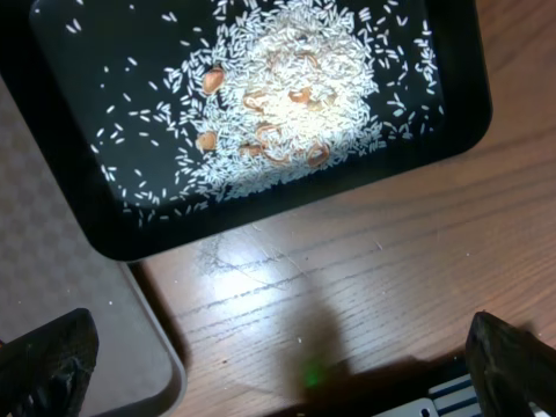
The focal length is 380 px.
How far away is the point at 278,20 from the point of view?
0.24 m

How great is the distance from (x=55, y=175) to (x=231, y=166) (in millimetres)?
114

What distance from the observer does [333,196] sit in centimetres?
28.7

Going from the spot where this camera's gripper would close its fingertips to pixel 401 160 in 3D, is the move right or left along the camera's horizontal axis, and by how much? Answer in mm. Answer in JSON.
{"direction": "right", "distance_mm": 87}

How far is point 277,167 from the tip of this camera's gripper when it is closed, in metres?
0.19

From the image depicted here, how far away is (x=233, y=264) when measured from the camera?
0.30m

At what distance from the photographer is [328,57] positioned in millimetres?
247

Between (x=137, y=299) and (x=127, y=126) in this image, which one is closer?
(x=127, y=126)

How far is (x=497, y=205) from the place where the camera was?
0.967 feet

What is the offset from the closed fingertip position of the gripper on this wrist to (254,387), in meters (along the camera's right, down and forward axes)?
(-0.021, 0.128, 0.245)

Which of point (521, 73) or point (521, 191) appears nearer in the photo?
point (521, 73)

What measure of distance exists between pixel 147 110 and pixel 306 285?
18.1 centimetres

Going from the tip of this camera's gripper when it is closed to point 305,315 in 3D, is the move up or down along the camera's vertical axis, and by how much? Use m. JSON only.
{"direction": "down", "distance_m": 0.056}

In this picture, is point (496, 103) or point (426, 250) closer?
point (496, 103)

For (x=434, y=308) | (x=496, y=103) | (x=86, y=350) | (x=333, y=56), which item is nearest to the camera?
(x=86, y=350)

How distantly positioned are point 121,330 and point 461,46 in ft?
1.08

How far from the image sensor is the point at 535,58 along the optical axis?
26.0cm

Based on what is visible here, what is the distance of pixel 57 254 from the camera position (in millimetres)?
290

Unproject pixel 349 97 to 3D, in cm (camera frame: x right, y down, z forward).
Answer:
(4.9, -7.6, 25.9)

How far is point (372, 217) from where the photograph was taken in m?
0.29

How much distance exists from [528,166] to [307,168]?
0.558 feet

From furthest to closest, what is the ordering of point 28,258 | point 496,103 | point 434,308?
point 434,308
point 28,258
point 496,103

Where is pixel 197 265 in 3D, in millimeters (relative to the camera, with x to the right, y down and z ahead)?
(-65, 46, 302)

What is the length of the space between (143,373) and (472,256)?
297 millimetres

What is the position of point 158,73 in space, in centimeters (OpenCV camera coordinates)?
(-8.1, -9.1, 25.3)

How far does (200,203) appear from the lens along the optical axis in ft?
0.93

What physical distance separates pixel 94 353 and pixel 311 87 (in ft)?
0.67
